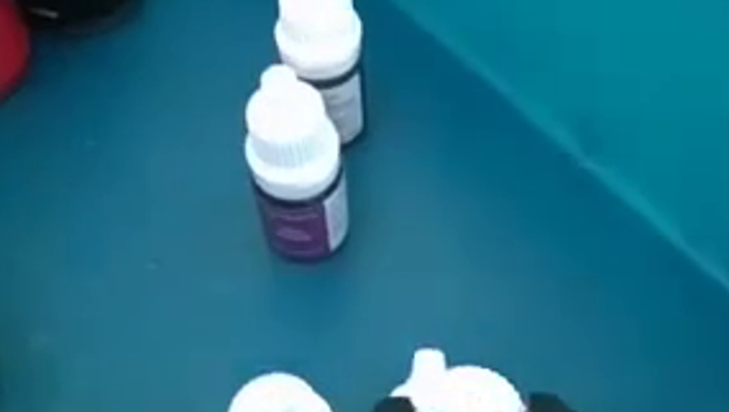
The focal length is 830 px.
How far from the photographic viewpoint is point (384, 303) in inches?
7.04

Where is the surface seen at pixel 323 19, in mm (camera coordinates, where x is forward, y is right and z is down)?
(172, -8, -37)

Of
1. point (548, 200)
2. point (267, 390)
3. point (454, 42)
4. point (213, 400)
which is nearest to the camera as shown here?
point (267, 390)

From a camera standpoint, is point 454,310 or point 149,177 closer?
point 454,310

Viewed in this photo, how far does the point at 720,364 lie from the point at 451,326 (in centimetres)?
5.7

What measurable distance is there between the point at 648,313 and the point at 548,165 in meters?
0.043

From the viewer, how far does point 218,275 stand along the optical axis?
7.28 inches

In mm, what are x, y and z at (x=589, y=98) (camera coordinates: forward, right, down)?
(186, 50, -24)

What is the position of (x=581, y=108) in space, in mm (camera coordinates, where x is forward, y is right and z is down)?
(188, 49, -22)

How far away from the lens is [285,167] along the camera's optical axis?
15.7cm

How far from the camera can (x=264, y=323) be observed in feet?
0.583

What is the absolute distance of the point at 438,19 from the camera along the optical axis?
216 mm

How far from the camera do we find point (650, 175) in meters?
0.182

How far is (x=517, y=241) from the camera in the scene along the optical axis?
0.608 feet

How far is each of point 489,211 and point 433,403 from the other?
9.3 centimetres

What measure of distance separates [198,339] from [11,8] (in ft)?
0.314

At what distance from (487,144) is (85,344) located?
0.334 ft

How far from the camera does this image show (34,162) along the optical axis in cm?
20.4

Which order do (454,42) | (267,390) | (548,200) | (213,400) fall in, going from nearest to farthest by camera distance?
(267,390), (213,400), (548,200), (454,42)

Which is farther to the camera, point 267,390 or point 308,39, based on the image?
point 308,39

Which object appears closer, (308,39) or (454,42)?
(308,39)

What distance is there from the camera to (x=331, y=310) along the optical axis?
17.9 centimetres

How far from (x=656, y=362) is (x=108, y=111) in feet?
0.468
